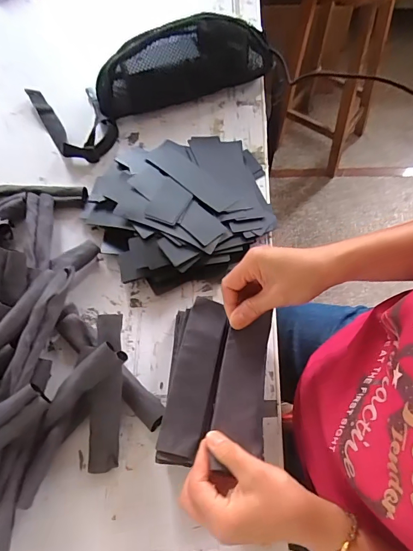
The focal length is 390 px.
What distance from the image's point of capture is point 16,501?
0.406 m

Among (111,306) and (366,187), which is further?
(366,187)

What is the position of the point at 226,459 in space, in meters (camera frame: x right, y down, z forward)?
(0.018, 0.166, 0.324)

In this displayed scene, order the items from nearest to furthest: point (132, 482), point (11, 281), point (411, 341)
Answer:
point (411, 341) < point (132, 482) < point (11, 281)

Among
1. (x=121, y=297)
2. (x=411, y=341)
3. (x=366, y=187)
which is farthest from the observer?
(x=366, y=187)

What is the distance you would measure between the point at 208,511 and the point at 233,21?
27.43 inches

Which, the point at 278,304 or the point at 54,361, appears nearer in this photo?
the point at 278,304

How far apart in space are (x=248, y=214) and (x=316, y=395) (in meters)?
0.281

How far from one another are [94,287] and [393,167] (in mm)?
1517

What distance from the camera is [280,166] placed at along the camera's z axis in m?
1.662

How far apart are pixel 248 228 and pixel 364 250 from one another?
0.664 ft

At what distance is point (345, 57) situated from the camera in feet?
5.441

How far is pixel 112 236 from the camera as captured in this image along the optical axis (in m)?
0.577

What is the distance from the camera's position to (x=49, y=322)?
46.6 centimetres

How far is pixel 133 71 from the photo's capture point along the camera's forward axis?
2.243 feet

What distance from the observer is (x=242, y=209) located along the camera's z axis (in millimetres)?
574

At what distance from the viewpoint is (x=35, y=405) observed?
419mm

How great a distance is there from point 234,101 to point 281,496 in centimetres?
63.3

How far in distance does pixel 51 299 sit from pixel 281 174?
133.3cm

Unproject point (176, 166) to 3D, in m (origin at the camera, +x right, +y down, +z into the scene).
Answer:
(-0.039, -0.148, 0.602)

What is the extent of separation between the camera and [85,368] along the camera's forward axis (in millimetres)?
422

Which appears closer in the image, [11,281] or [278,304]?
[278,304]

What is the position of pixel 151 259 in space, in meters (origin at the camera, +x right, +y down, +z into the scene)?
(-0.071, -0.015, 0.541)
